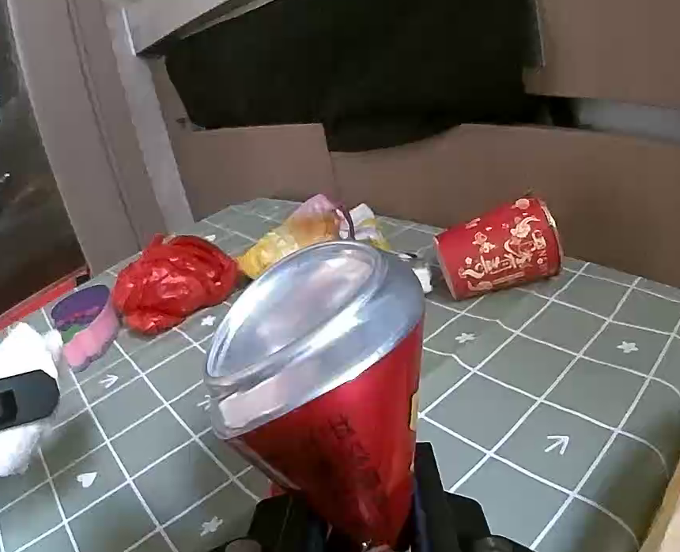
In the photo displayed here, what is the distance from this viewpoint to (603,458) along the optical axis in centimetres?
20.1

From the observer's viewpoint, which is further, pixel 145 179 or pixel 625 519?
pixel 145 179

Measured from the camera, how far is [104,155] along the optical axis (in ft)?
2.84

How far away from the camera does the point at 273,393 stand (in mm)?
70

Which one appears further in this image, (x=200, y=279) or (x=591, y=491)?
(x=200, y=279)

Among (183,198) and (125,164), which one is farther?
(183,198)

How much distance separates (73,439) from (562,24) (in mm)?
461

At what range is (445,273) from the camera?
13.36 inches

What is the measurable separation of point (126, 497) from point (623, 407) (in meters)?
0.28

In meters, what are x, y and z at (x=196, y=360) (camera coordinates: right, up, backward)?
(-0.108, -0.061, -0.348)

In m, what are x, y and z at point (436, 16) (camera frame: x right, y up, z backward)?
(0.079, 0.225, -0.369)

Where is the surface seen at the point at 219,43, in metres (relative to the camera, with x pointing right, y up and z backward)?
(-0.175, 0.339, -0.630)

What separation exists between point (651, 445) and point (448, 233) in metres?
0.20

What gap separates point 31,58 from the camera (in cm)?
72.8

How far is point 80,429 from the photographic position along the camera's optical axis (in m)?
0.30

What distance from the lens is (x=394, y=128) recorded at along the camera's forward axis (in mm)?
474

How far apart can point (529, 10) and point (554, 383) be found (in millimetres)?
275

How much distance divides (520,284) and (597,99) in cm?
16.0

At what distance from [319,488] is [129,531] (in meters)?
0.20

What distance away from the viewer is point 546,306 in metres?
0.33

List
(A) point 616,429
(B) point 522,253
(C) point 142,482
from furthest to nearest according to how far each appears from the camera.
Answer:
(B) point 522,253
(C) point 142,482
(A) point 616,429

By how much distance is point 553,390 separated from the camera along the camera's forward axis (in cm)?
25.3

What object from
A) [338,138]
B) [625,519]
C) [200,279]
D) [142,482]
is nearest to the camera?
[625,519]
